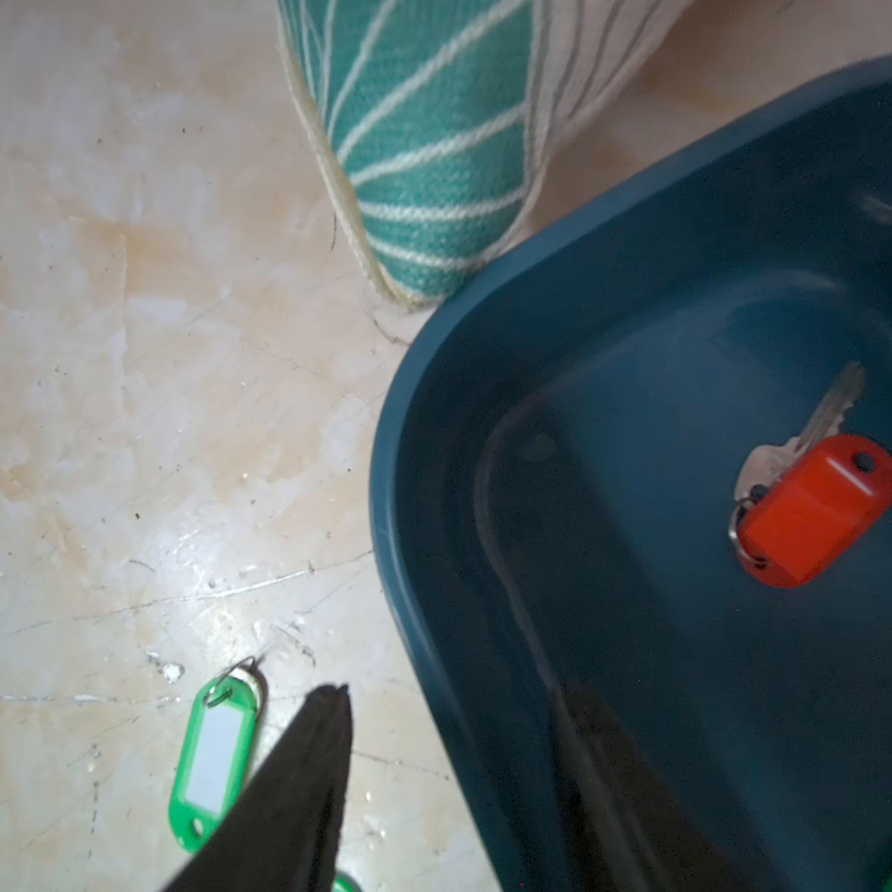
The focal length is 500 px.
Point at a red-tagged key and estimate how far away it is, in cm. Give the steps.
Pixel: (838, 487)
Edges: (744, 567), (886, 453)
Span in pixels = √((886 − 744)² + (567 − 453)²) = 182 px
Actual span ≈ 5.0 cm
Distance = focal length × actual span ÷ span in pixels = 500 × 5.0 ÷ 182 = 13.7 cm
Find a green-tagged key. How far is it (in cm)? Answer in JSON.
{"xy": [224, 708], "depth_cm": 16.1}
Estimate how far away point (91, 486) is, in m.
0.184
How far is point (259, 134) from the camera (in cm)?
19.9
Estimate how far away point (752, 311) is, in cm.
15.7
